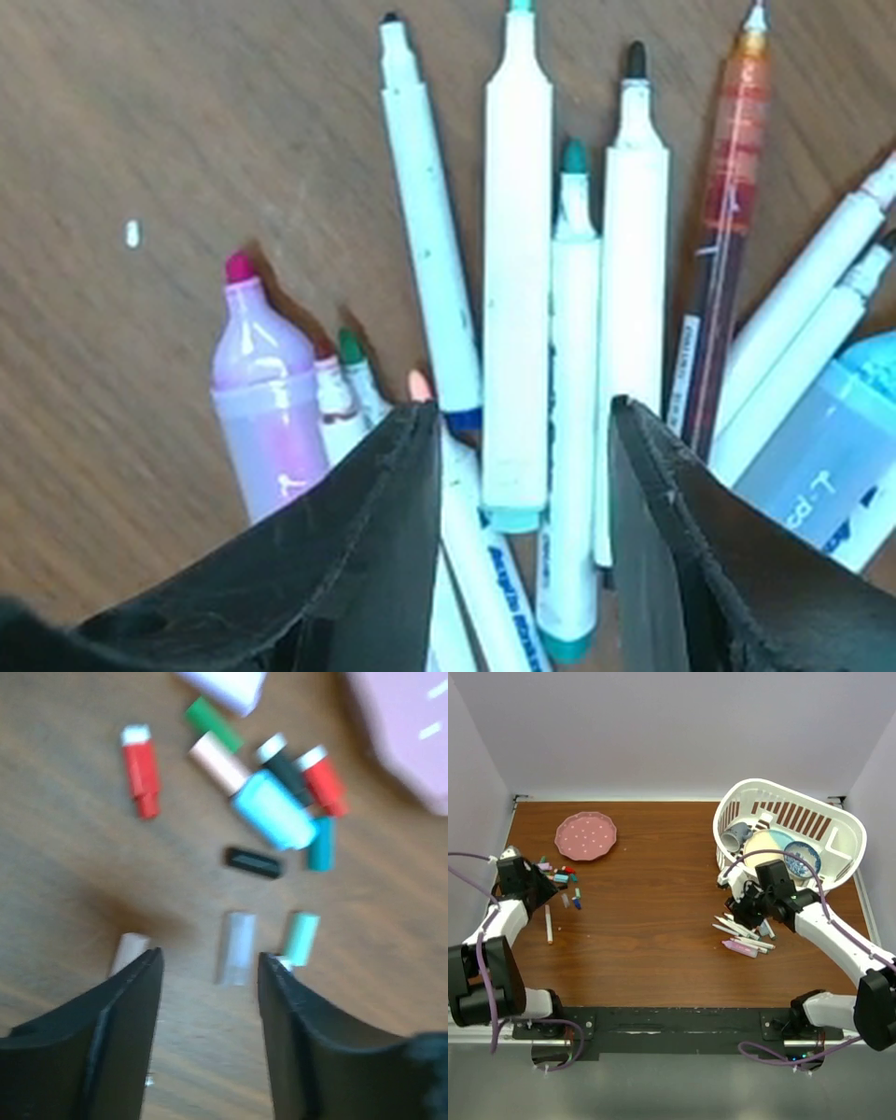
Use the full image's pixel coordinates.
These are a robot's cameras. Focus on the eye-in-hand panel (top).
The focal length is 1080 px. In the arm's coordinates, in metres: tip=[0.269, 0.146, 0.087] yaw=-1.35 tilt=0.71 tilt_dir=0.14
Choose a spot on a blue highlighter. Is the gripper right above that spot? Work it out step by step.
Blue highlighter: at (851, 415)
Going straight down, the gripper lands at: (500, 327)
Offset right in the picture ≈ 0.072 m
Offset up in the picture ≈ -0.019 m
Picture right, in the arm's axes = (cos(yaw), sin(yaw)) = (cos(-1.35), sin(-1.35)) = (0.219, -0.976)
Picture up, in the arm's axes = (-sin(yaw), cos(yaw)) = (0.976, 0.219)
Move = offset right × picture right + offset up × picture up = 0.072 × (0.219, -0.976) + (-0.019) × (0.976, 0.219) = (-0.003, -0.074) m
Target = tip + move = (0.269, 0.146) + (-0.003, -0.074) = (0.266, 0.072) m
Distance to move = √((-0.003)² + (-0.074)²) = 0.074 m
Lined up (within 0.02 m)? 0.074 ≥ 0.02, so no
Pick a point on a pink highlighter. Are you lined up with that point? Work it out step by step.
Pink highlighter: at (265, 387)
Going straight down, the gripper lands at: (500, 327)
Offset right in the picture ≈ -0.047 m
Offset up in the picture ≈ -0.011 m
Picture right, in the arm's axes = (cos(yaw), sin(yaw)) = (cos(-1.35), sin(-1.35)) = (0.219, -0.976)
Picture up, in the arm's axes = (-sin(yaw), cos(yaw)) = (0.976, 0.219)
Move = offset right × picture right + offset up × picture up = -0.047 × (0.219, -0.976) + (-0.011) × (0.976, 0.219) = (-0.021, 0.043) m
Target = tip + move = (0.269, 0.146) + (-0.021, 0.043) = (0.248, 0.189) m
Distance to move = √((-0.021)² + 0.043²) = 0.048 m
Lined up (within 0.02 m)? 0.048 ≥ 0.02, so no
